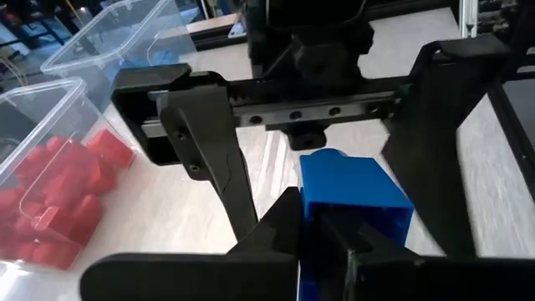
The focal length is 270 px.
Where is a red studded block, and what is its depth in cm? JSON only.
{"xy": [103, 176], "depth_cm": 40.7}
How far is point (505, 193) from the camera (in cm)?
26.3
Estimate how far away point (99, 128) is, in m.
0.398
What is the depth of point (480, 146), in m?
0.300
